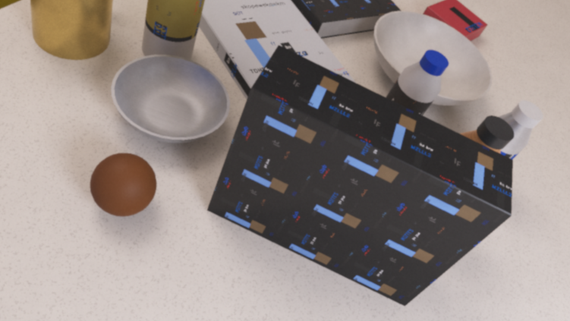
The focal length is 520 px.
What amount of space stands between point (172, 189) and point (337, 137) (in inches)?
7.83

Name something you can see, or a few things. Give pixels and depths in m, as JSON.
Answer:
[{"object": "bowl", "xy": [170, 98], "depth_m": 0.579}, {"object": "ball", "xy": [123, 184], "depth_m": 0.439}, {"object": "box", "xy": [357, 180], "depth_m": 0.413}]

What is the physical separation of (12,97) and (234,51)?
24.9 centimetres

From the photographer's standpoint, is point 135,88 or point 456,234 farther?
point 135,88

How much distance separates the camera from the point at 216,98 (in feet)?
1.902

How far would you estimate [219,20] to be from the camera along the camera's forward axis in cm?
66.4

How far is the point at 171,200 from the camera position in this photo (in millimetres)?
504

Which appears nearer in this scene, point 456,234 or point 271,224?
point 456,234

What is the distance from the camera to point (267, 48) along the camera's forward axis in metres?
0.659

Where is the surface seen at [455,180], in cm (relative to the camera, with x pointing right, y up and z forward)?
(12.8, -1.5, 38.9)

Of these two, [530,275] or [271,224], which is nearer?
[271,224]

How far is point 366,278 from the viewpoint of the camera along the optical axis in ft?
1.639

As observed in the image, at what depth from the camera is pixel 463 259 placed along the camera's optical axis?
57.2 cm

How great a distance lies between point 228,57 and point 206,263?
27.0cm

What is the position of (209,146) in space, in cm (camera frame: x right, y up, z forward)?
(-8.1, 1.5, 56.0)

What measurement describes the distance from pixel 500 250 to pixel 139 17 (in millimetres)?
518

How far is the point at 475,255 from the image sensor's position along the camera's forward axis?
58.1 cm

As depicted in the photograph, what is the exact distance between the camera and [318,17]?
0.721m
